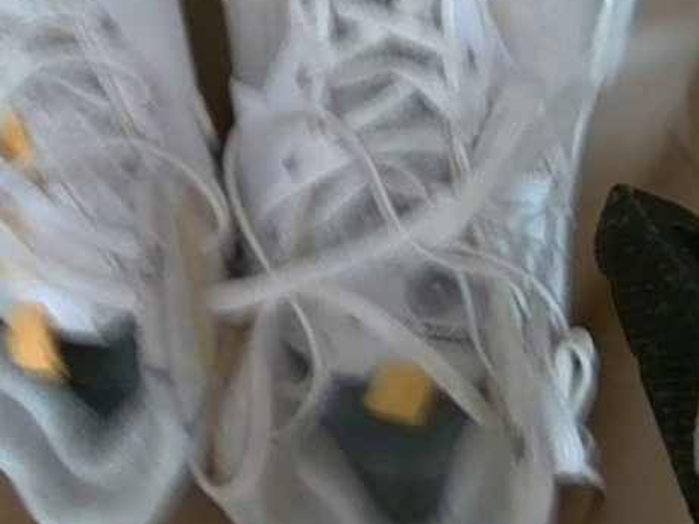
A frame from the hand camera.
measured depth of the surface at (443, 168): 0.239 metres
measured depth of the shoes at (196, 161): 0.236 metres
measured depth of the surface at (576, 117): 0.265 metres
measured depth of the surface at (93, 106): 0.226 metres
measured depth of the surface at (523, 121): 0.250 metres
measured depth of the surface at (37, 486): 0.247 metres
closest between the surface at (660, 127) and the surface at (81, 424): The surface at (81, 424)
